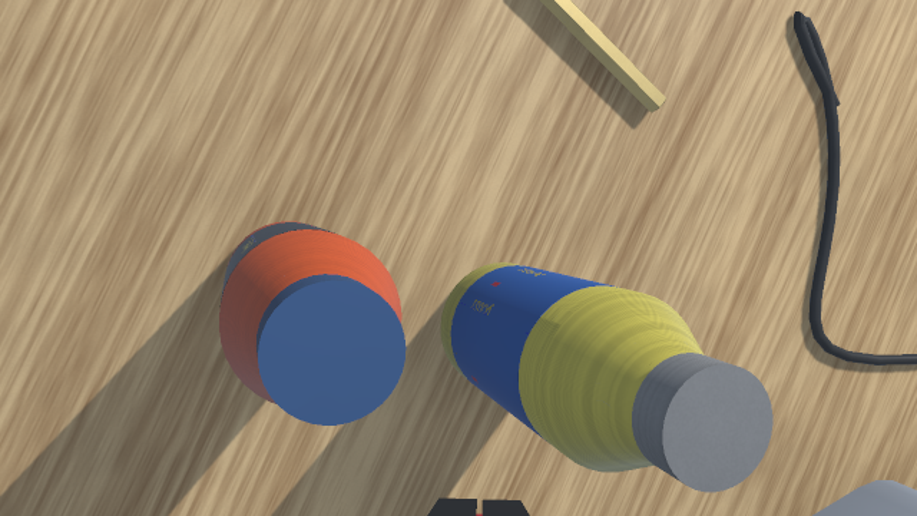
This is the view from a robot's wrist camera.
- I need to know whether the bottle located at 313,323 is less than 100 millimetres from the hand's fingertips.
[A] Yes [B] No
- [A] Yes
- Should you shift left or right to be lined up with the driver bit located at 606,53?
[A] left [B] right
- [B] right
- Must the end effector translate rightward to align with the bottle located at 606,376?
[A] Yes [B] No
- [A] Yes
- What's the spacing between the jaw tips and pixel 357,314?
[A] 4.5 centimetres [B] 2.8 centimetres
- [A] 4.5 centimetres
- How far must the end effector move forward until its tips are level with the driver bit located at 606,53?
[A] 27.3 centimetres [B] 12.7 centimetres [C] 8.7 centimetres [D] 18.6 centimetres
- [D] 18.6 centimetres
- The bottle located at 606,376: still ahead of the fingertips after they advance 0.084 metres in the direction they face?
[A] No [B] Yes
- [A] No
